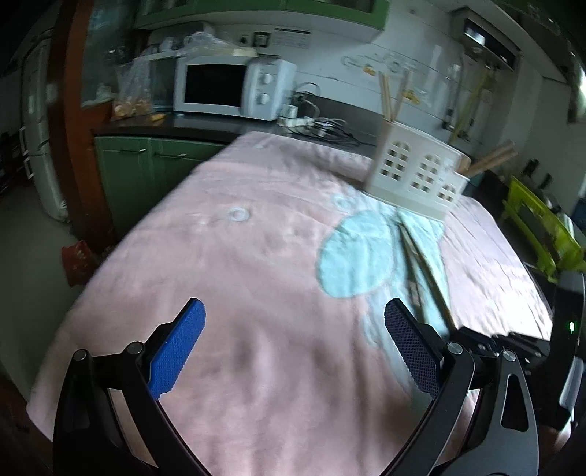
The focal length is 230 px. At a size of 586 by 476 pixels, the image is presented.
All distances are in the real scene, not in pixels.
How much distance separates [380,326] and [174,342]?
0.598 feet

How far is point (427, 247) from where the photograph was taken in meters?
0.309

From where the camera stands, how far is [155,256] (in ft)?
0.657

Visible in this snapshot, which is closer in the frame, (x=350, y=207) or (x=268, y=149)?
(x=350, y=207)

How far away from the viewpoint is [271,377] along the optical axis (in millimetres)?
142

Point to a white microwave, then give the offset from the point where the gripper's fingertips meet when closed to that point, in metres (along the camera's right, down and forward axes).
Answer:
(226,88), offset (-0.249, -0.577, 0.537)

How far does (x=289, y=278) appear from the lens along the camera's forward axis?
217mm

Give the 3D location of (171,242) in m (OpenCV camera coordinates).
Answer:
(-0.134, 0.006, 0.220)

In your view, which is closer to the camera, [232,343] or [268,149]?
[232,343]

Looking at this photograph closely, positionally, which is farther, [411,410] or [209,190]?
[209,190]

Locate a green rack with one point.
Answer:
[542, 227]

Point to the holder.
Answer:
(414,176)

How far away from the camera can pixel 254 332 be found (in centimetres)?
16.7

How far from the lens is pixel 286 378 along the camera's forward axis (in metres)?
0.143

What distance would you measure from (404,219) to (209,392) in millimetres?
367

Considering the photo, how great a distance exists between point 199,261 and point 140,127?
29.80 inches

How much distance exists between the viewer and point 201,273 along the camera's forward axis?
19.9 cm

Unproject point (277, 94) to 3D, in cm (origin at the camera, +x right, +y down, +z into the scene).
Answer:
(-6.4, -49.9, 67.8)

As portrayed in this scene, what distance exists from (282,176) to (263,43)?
94.5 cm

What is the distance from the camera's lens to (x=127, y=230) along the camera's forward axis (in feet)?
3.113
